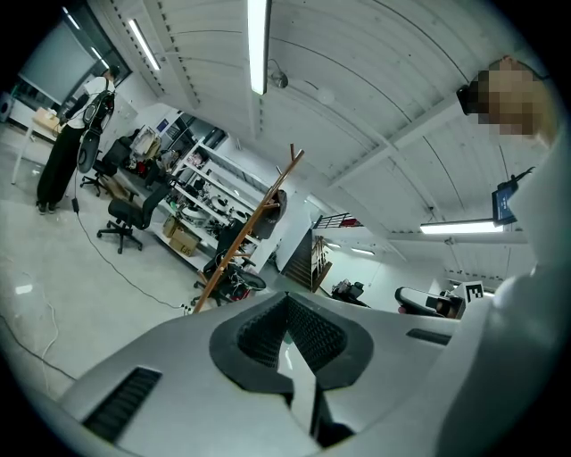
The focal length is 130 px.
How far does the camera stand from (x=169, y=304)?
105.8 centimetres

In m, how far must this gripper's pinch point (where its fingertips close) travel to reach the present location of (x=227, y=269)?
1.559

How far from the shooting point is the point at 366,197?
2.564 m

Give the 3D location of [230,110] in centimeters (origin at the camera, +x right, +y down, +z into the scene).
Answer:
(-114.6, -249.3, 223.3)

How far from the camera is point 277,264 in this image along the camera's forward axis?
492.0 centimetres

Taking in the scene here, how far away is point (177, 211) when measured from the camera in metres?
1.901

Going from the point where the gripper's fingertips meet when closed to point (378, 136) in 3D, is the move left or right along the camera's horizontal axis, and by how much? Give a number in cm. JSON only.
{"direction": "right", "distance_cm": 98.0}

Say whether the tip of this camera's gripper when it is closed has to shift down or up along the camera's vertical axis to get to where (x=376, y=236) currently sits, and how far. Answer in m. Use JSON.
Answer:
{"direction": "down", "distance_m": 0.183}

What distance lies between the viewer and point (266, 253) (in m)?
2.488

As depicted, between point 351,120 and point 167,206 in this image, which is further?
point 167,206

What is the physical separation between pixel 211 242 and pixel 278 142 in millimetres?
2366

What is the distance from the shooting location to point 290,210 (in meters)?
2.588

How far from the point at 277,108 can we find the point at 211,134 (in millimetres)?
6412

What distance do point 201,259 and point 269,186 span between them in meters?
1.787

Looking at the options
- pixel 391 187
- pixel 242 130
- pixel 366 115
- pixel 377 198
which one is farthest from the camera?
pixel 242 130

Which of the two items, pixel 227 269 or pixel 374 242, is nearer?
pixel 227 269

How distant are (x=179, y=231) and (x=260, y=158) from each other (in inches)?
218.41

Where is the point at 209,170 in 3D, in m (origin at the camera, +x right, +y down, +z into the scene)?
(-1.554, -1.180, 2.464)

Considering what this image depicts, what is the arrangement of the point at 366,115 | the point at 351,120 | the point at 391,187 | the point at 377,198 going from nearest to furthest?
the point at 366,115 < the point at 351,120 < the point at 391,187 < the point at 377,198

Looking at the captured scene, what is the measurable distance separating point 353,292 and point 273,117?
4.728 meters

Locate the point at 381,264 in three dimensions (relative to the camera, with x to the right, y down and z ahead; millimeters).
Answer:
(3332, 1298, 3978)

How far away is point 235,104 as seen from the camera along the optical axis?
2041 millimetres

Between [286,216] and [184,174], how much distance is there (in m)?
6.416

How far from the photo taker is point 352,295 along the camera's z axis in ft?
11.349

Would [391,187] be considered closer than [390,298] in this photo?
Yes

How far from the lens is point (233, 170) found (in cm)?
243.1

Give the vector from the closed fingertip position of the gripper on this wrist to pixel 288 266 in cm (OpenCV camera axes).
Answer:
(14.6, 140.8, 476.5)
